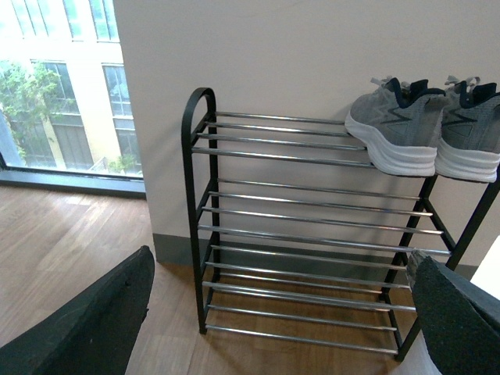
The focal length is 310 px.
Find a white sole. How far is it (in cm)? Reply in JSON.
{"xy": [400, 160], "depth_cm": 42.1}
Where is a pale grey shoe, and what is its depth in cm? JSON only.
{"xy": [396, 119], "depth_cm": 41.5}
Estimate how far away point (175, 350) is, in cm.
73.0
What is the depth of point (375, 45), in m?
0.54
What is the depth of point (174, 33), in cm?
58.3
